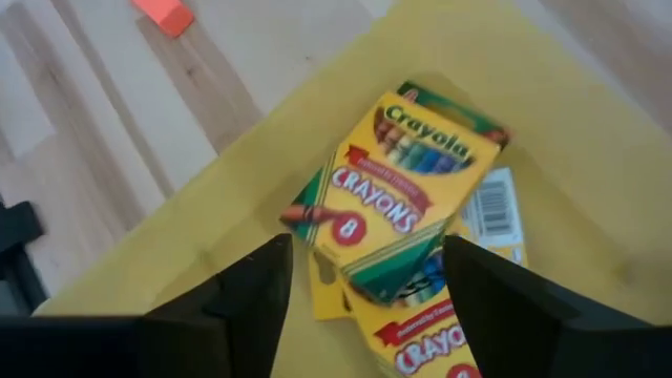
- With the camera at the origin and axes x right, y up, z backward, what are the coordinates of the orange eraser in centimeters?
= (-10.9, 11.5, -23.0)
